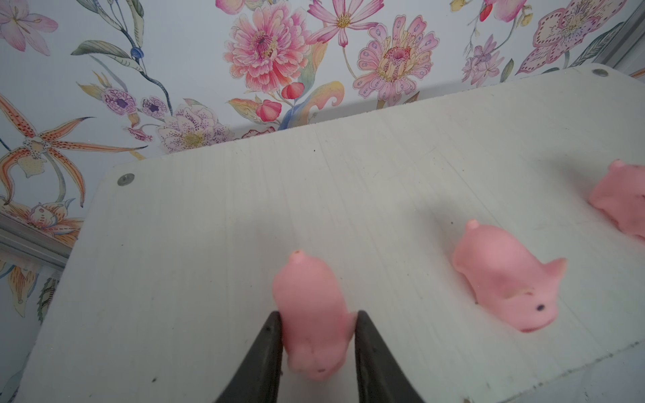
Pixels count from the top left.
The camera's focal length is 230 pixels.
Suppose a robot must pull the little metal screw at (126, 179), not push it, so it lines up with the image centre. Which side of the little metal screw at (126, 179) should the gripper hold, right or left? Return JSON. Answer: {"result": "right"}
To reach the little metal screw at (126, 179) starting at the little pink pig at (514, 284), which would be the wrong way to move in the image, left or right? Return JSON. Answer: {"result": "right"}
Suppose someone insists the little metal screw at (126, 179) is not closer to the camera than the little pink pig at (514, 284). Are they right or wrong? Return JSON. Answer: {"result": "right"}
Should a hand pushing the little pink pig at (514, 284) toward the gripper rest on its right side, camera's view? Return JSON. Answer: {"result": "yes"}
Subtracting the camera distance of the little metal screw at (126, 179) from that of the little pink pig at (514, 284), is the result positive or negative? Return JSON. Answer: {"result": "negative"}
